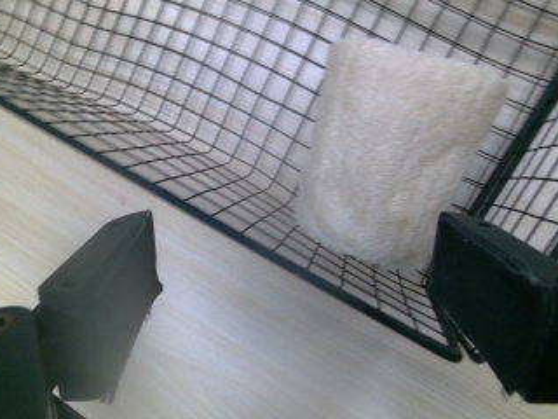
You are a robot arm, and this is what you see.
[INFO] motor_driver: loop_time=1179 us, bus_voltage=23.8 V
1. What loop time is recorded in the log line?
1179 us
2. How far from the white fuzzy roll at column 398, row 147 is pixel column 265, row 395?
16.2 cm.
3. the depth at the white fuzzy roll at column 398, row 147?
12.9 cm.
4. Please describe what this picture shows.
The picture shows a fuzzy white item in a black wire basket on a pale wood-grain surface, with the dark jaws of a gripper in the foreground.
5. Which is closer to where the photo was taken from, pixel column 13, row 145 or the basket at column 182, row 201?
The basket at column 182, row 201.
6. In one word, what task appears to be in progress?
Grasping
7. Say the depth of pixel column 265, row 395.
21.7 cm.
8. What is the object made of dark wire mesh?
The object is a wire basket.
